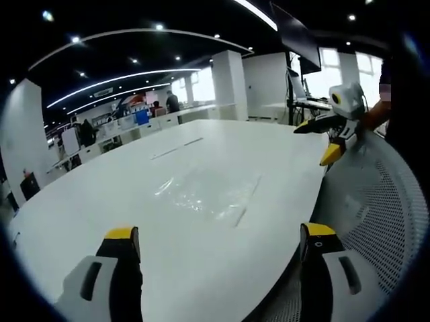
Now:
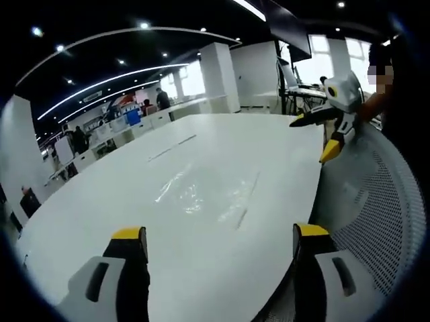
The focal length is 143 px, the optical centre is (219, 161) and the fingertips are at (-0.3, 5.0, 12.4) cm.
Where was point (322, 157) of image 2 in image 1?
[323, 160]
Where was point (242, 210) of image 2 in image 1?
[241, 210]
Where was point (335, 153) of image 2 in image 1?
[336, 156]
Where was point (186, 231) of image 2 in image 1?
[183, 228]
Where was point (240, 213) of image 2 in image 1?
[239, 212]
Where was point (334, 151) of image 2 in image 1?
[335, 154]
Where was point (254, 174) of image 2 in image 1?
[256, 177]
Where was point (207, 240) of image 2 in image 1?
[204, 237]
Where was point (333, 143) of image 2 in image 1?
[334, 146]
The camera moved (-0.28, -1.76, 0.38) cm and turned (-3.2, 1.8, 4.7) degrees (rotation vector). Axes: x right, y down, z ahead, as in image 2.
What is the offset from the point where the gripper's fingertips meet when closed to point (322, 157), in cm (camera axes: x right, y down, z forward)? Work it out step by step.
Same point in image 1: (323, 160)
Lens distortion: too large to triangulate
Depth by eye ~ 17.8 cm
Right of the camera ~ 16.0 cm
Down from the camera ~ -0.6 cm
From the fingertips = (right, down, depth) - fingertips = (16.0, -0.6, 17.8) - (-0.3, 5.0, 12.4) = (16.3, -5.6, 5.4) cm
Would closing now pinch that exact spot? no
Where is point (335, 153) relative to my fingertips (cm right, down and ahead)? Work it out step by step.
Same point in image 1: (336, 156)
Lens distortion: too large to triangulate
Depth by eye ~ 16.7 cm
Right of the camera ~ 18.1 cm
Down from the camera ~ -1.3 cm
From the fingertips = (right, down, depth) - fingertips = (18.1, -1.3, 16.7) - (-0.3, 5.0, 12.4) = (18.4, -6.3, 4.3) cm
Would closing now pinch that exact spot? no
